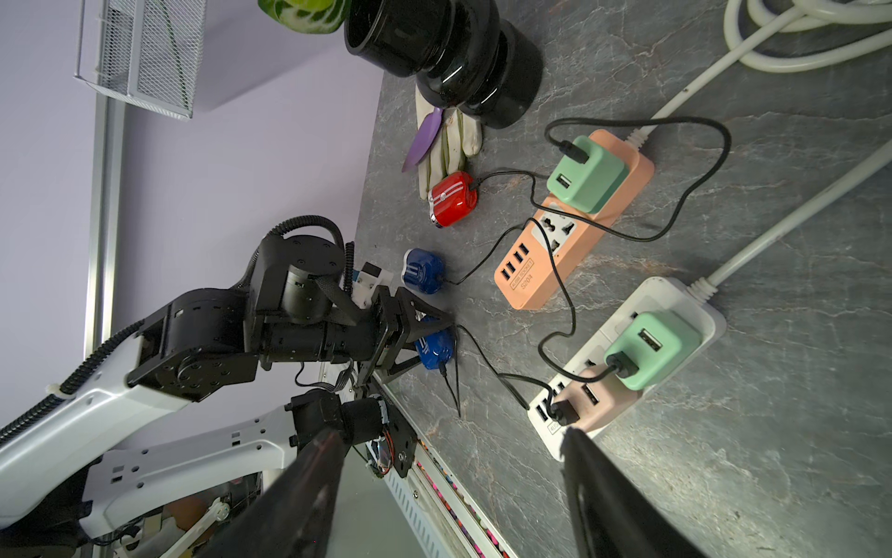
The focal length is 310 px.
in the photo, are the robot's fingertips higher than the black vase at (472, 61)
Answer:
No.
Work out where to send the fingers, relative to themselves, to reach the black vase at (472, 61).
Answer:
Right by 1.9 centimetres; up by 12.0 centimetres; forward by 26.9 centimetres.
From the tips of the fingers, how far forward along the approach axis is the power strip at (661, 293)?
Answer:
Approx. 12.0 centimetres.
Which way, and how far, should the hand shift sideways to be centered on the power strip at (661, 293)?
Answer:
Right by 14.2 centimetres.
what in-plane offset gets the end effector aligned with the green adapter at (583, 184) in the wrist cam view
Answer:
Right by 9.0 centimetres; up by 4.2 centimetres.
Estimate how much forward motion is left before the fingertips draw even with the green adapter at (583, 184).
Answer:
Approx. 15.2 centimetres.
